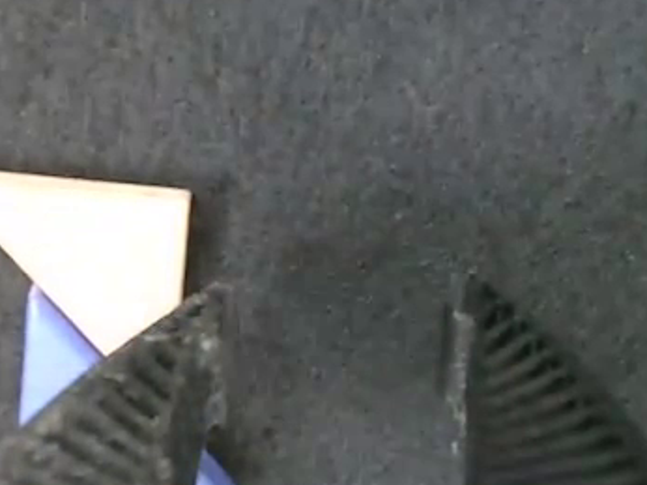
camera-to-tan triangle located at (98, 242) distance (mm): 125
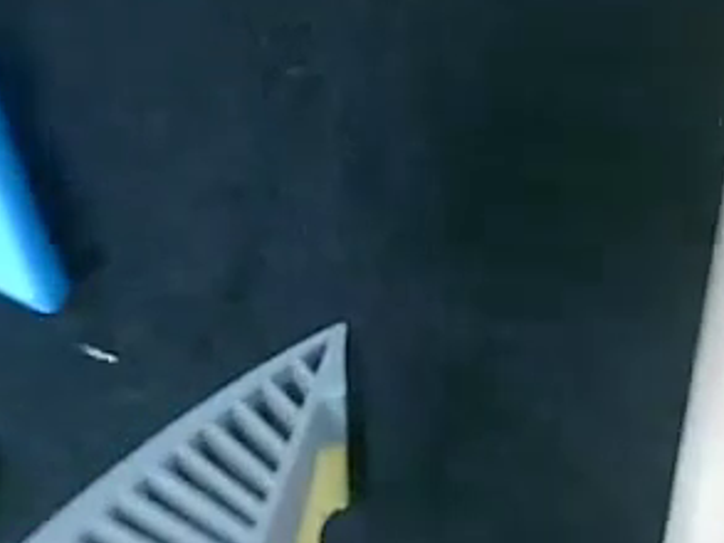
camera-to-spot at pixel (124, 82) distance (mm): 139
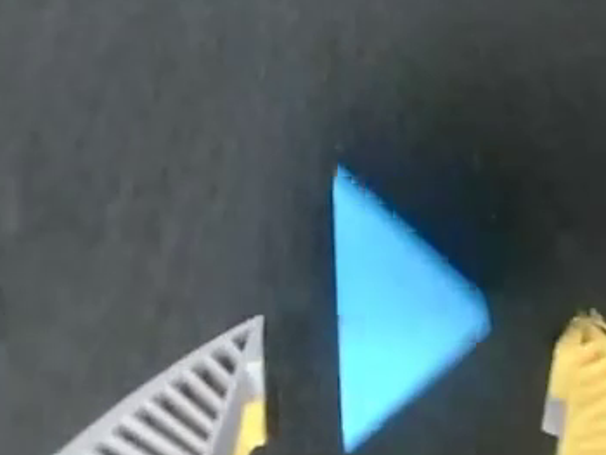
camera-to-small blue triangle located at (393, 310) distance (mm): 122
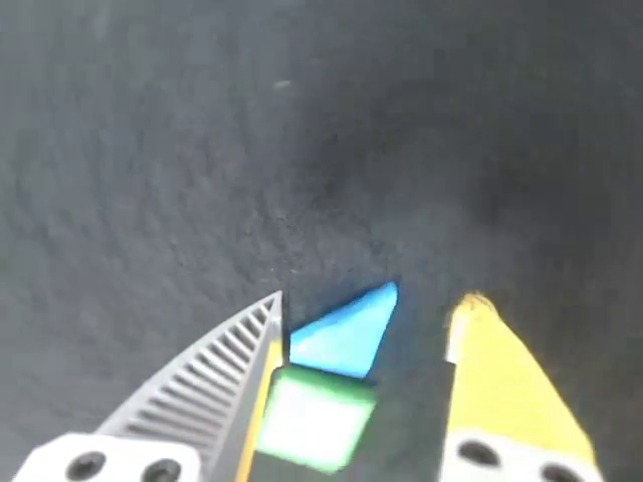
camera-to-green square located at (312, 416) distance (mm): 150
